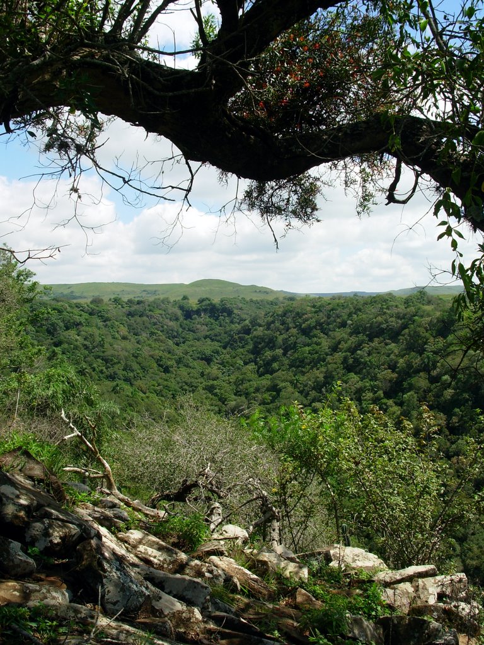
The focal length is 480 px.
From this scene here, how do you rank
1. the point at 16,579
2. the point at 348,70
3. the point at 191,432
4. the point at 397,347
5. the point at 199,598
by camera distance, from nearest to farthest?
the point at 16,579
the point at 199,598
the point at 348,70
the point at 191,432
the point at 397,347

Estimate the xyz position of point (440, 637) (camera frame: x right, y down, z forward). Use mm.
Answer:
(1177, 1874, 2865)

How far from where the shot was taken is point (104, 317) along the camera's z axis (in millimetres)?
62438

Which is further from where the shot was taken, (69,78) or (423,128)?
(423,128)

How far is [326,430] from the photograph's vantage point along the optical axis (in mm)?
8047

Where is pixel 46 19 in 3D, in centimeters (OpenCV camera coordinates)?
(-97, -150, 239)

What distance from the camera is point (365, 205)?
415 centimetres

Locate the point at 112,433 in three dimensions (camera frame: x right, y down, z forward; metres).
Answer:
(-4.59, 3.92, 17.09)

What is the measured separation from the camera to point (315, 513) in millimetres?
9562

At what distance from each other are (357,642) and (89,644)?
169cm

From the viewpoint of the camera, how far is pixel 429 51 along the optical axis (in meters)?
1.99

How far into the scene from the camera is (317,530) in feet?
33.4

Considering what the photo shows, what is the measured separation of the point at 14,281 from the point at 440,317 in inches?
957

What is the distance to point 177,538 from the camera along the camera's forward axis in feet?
11.7

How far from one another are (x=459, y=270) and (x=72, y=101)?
6.43ft

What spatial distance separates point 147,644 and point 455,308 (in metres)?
1.84

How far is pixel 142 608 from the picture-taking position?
2.27 meters

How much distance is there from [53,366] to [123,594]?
68.9 ft

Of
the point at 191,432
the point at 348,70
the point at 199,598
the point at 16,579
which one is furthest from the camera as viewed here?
the point at 191,432

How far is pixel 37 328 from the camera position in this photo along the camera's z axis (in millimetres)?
41750

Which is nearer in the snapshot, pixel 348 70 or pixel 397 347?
pixel 348 70

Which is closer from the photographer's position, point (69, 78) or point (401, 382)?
point (69, 78)

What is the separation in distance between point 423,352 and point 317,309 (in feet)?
83.9
